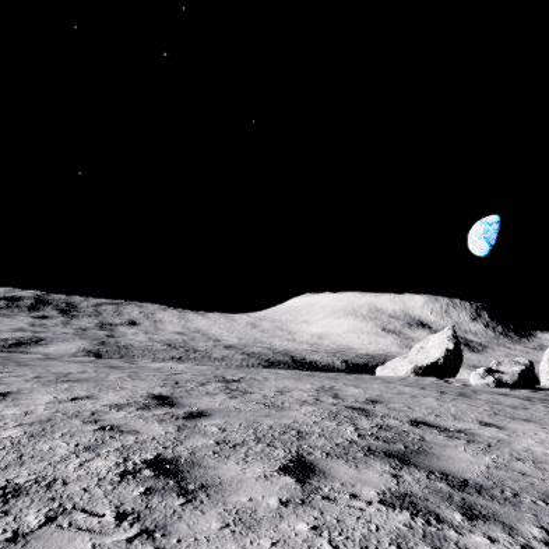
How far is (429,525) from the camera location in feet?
7.85

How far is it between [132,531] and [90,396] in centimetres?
481

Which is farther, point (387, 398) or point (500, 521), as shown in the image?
point (387, 398)

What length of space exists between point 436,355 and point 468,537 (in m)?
37.2

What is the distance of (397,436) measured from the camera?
16.2ft

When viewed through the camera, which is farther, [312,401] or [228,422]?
[312,401]

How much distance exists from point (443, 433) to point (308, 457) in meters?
2.47

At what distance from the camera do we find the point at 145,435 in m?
4.01

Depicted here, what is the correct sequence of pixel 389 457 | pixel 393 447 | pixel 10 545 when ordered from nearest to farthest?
pixel 10 545, pixel 389 457, pixel 393 447

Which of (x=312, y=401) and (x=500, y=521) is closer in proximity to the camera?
(x=500, y=521)

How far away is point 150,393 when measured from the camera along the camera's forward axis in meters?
7.30

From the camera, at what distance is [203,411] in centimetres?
566

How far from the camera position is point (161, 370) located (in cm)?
1324

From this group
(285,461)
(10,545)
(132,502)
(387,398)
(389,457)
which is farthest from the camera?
(387,398)

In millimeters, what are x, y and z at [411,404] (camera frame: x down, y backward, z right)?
(2485, -8066, 2538)

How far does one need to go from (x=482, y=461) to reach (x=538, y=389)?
17.0 meters

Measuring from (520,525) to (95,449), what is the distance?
3064 mm

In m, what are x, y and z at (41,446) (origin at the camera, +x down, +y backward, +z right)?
(1.41, -3.42, -1.89)

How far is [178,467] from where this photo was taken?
3104mm

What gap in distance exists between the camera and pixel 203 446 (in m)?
3.77

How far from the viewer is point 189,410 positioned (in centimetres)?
571

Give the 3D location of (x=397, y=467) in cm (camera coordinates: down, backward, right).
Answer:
(166, -360, 104)

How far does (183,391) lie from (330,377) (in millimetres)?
7291
